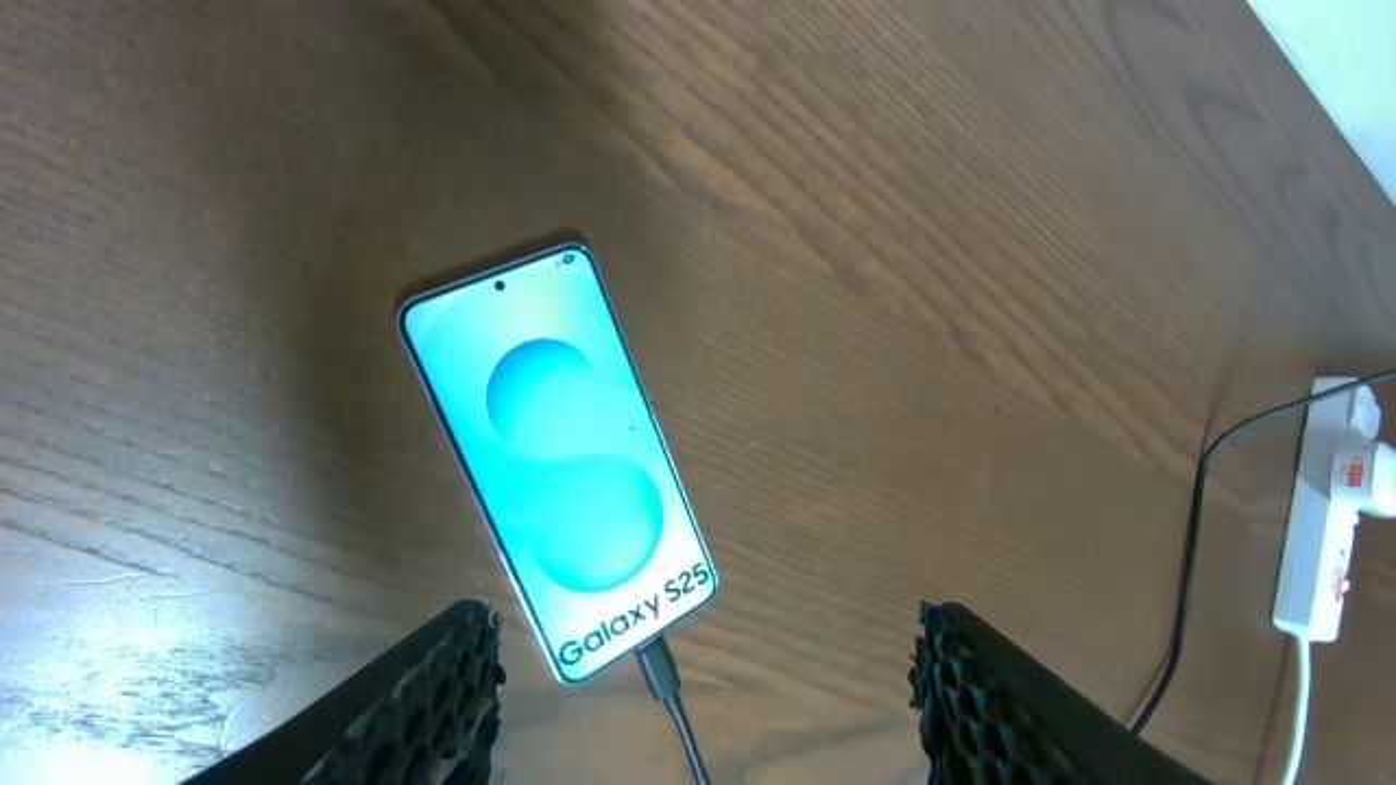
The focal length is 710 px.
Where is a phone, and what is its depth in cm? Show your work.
Position in the image: (511, 334)
Endpoints: (487, 269), (634, 645)
Apparent span = √((634 − 487)² + (645 − 269)²) = 404 px
Physical span ≈ 14.3 cm
Depth = focal length × physical span / apparent span = 710 × 14.3 / 404 = 25.1 cm
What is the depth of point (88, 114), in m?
0.19
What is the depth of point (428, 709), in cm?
7.7
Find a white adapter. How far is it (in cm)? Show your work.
Position in the image: (1344, 478)
Endpoints: (1320, 640), (1363, 386)
Apparent span = √((1363 − 1320)² + (640 − 386)²) = 258 px
Physical span ≈ 20.2 cm
Depth = focal length × physical span / apparent span = 710 × 20.2 / 258 = 55.6 cm
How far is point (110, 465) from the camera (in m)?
0.19
